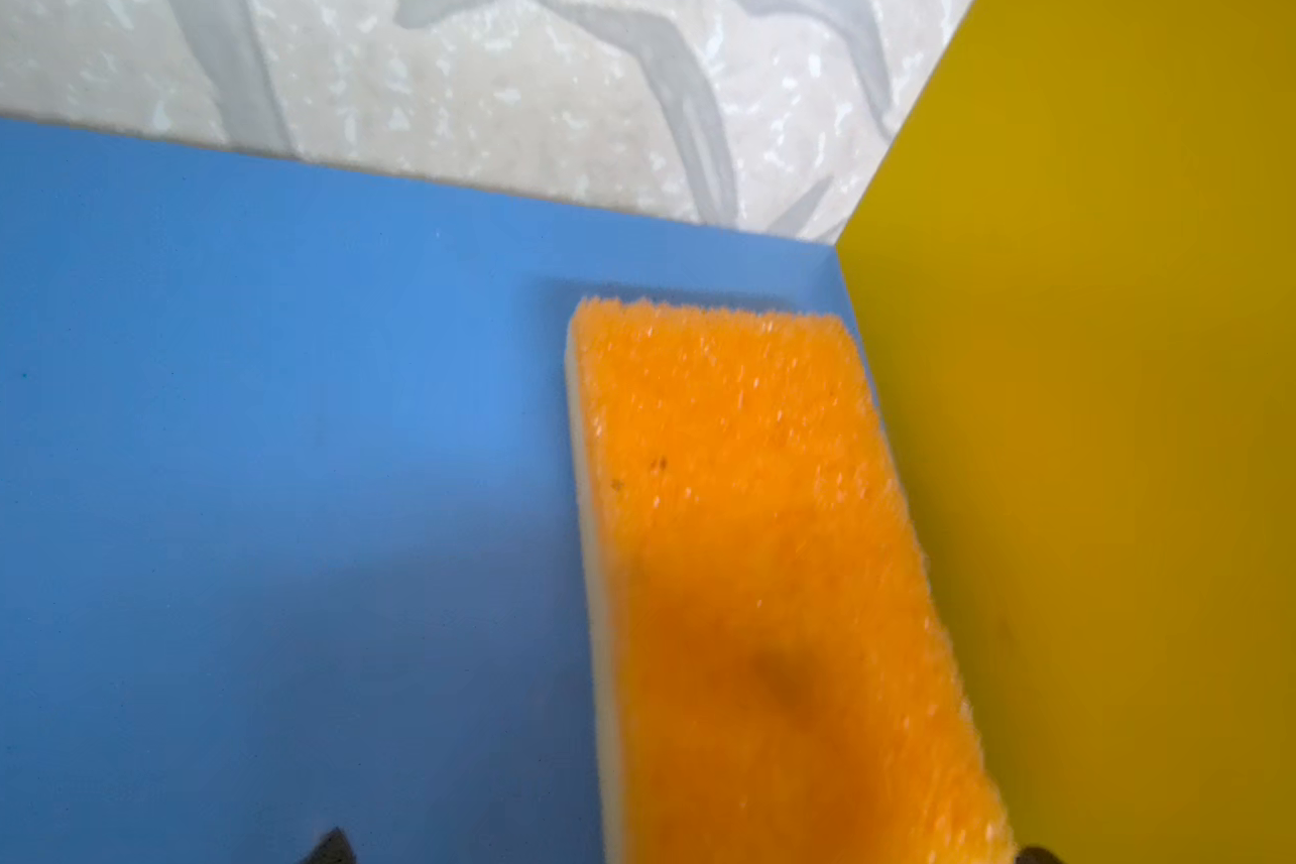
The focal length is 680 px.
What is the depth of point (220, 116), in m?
0.263
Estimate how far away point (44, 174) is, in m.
0.149
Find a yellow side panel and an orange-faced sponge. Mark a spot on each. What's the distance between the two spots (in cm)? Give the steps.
Yellow side panel: at (1286, 423), depth: about 9.1 cm
Orange-faced sponge: at (761, 610), depth: about 12.5 cm
Offset across the image: about 7.2 cm
Depth offset = 12.5 - 9.1 = 3.4 cm
Straight-line distance = sqrt(offset across the image^2 + depth offset^2) = sqrt(7.2^2 + 3.4^2) = 8.0 cm
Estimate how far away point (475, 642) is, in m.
0.130
